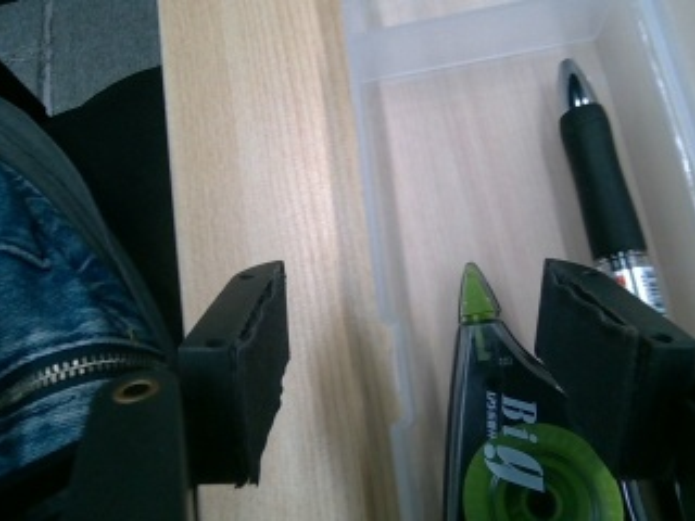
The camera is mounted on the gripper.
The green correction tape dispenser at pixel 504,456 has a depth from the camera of 0.09 m.
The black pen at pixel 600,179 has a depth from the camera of 0.11 m.
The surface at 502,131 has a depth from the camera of 0.12 m.
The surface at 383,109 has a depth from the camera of 0.13 m.
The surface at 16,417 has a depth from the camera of 0.15 m.
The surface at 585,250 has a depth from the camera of 0.11 m.
